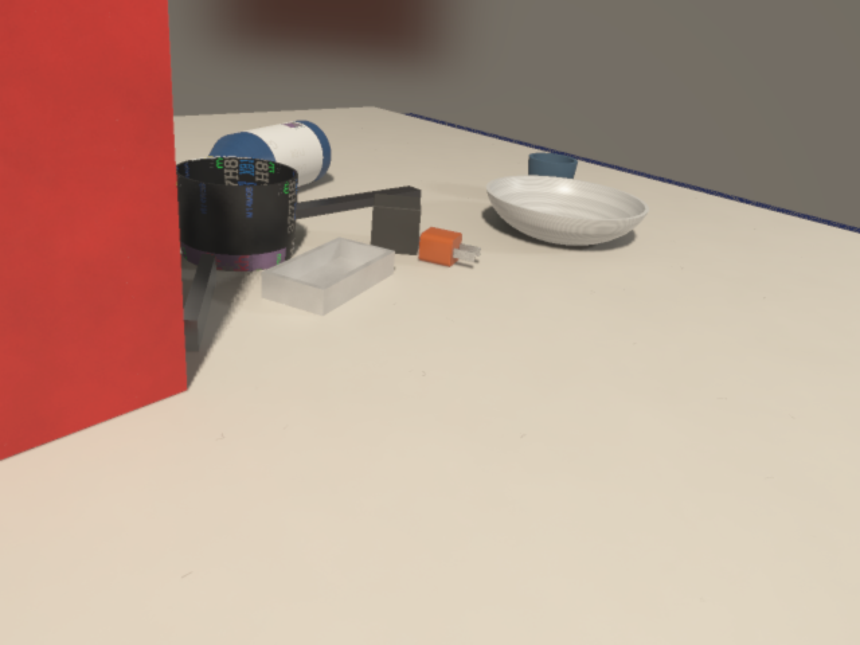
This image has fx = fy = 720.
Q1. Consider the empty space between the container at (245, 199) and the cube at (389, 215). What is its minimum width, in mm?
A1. 52

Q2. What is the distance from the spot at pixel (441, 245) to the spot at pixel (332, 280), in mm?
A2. 86

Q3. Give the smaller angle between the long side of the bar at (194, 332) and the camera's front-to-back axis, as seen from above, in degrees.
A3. 12

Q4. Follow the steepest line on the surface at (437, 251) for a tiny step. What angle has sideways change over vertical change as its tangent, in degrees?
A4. 0

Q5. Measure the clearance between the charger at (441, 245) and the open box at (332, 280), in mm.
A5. 32

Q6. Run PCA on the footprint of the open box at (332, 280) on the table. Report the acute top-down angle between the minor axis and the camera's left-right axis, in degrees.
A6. 23

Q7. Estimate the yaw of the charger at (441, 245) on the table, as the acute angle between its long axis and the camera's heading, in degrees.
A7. 71

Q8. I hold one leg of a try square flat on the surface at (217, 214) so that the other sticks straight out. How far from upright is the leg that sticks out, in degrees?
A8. 89

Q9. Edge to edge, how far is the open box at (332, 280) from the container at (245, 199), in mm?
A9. 21

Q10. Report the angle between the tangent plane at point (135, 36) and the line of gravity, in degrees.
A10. 0

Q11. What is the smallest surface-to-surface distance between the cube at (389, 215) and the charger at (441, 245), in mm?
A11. 5

